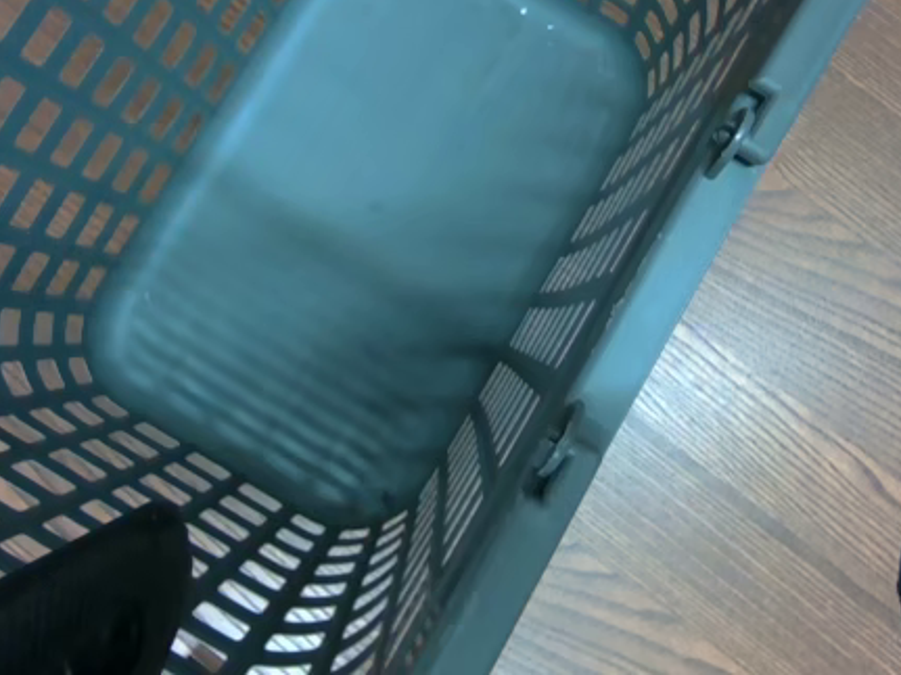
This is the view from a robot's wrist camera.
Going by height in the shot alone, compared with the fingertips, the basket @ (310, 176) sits higher.
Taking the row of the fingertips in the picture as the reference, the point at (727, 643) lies below it.
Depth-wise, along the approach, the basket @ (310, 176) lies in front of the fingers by 0.357 metres.
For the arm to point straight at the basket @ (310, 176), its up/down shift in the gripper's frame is 0.048 metres down.
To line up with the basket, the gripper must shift left.
